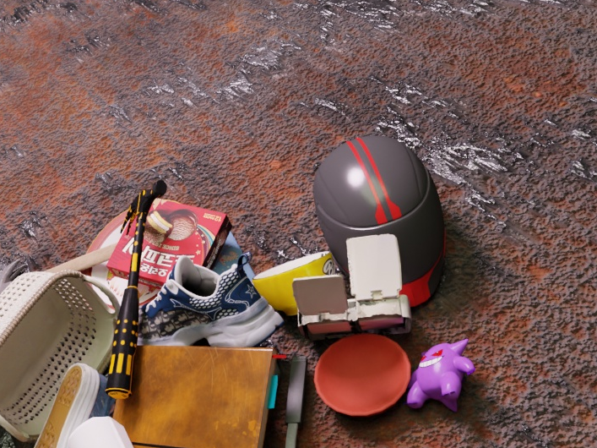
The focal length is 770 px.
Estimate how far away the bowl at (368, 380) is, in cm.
100.0
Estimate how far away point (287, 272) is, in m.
1.059
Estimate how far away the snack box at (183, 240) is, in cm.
119.3
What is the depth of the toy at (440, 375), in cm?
95.7
